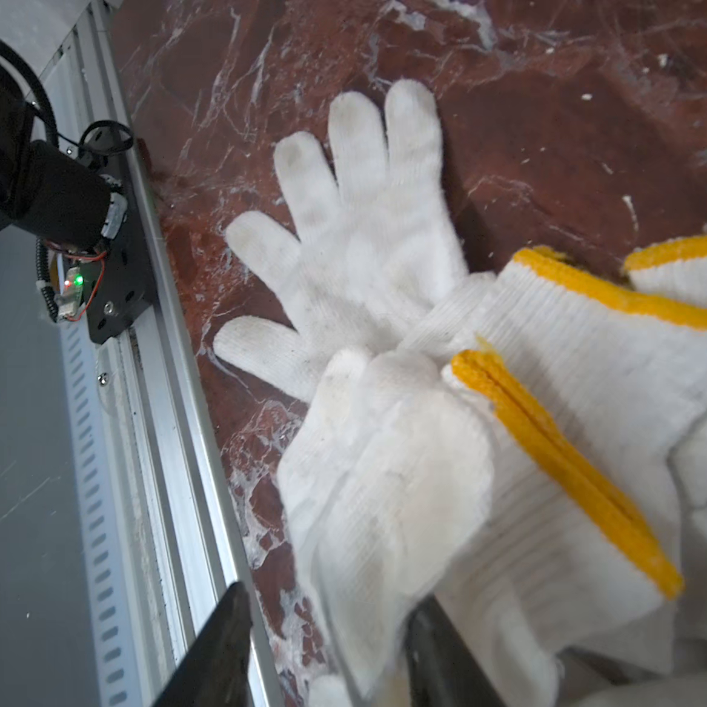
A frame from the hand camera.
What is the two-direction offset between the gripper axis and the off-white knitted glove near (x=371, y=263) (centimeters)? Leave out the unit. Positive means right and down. +2, -4
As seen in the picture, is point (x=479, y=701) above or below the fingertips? below
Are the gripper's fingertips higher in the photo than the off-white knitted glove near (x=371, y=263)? no
